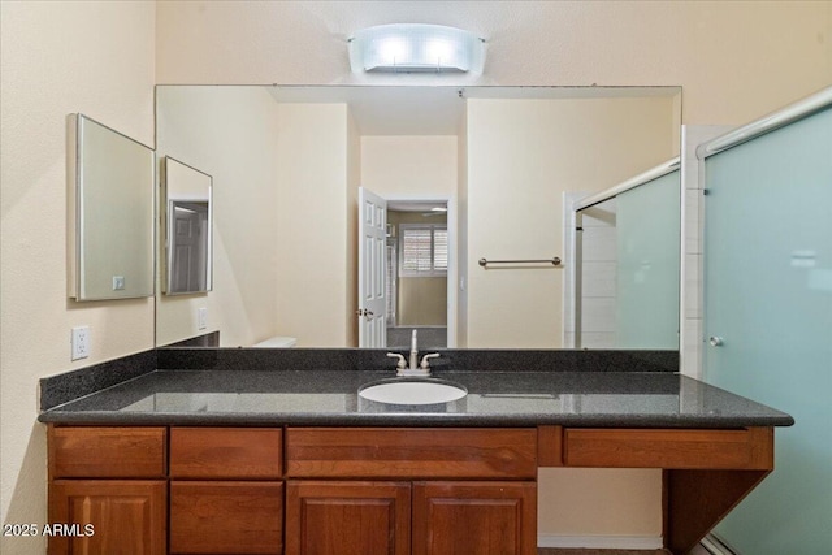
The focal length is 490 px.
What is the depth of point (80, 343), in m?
1.489
